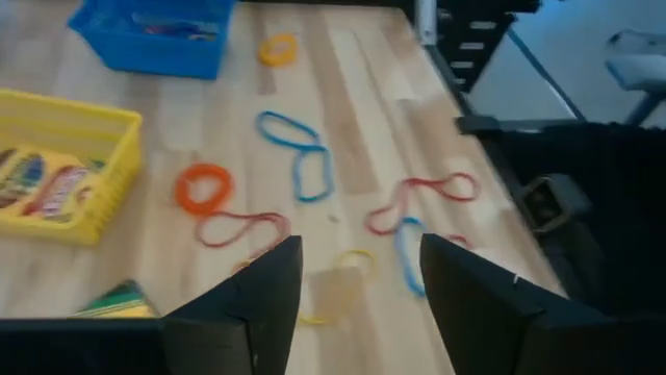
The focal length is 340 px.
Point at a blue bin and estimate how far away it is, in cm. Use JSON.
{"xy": [170, 58], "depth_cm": 37.4}
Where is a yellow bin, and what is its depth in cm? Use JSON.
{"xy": [86, 131], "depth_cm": 29.4}
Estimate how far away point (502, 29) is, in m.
0.64
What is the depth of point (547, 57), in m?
2.23
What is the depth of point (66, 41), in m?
0.41
